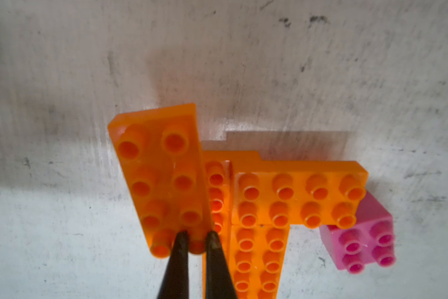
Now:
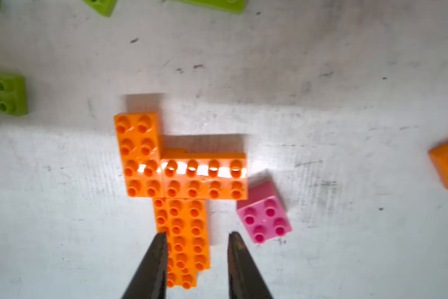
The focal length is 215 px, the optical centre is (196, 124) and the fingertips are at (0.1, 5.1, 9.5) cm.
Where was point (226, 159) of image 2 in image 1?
[335, 173]
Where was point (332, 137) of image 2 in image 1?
out of view
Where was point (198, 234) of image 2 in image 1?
[275, 270]
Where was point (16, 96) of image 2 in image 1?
out of view
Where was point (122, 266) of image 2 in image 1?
[136, 288]
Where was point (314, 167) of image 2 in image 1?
[428, 179]
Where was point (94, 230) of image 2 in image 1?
[99, 247]
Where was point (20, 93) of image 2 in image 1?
out of view
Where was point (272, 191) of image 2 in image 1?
[382, 210]
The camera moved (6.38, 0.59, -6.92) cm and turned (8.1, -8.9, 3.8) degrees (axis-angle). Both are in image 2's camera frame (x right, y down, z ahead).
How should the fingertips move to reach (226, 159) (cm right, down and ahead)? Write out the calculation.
Same point in image 1: (335, 173)
Lens distortion: small
Without the rotation = (335, 173) rotated by (-8.1, 8.9, -3.8) degrees = (401, 203)
Parallax in x = 401 - 226 = 175 px
Pixels from centre = 401 - 196 = 205 px
Depth = (focal length * move right - pixels from centre * move ahead) / parallax = (215 * 6.38 - 205 * (-6.92)) / 175 = (1371.7 - (-1418.6)) / 175 = 2790.3 / 175 = 15.9 cm
Right of the camera ≈ 2.2 cm
Down from the camera ≈ 2.4 cm
From the fingertips = (right, down, depth) - fingertips = (2.2, 2.4, 15.9) - (0.1, 5.1, 9.5) = (2.1, -2.7, 6.4) cm
Between the fingers? no
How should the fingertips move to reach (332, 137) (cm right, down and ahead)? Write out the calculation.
Same point in image 1: out of view, so can't triangulate
Estimated depth ≈ 16.0 cm
Right of the camera = (x - centre x) * depth / focal length = (332 - 196) * 16.0 / 215 = 10.1 cm
Down from the camera = (y - centre y) * depth / focal length = (137 - 124) * 16.0 / 215 = 1.0 cm
From the fingertips = (right, down, depth) - fingertips = (10.1, 1.0, 16.0) - (0.1, 5.1, 9.5) = (10.0, -4.1, 6.5) cm
Between the fingers? no
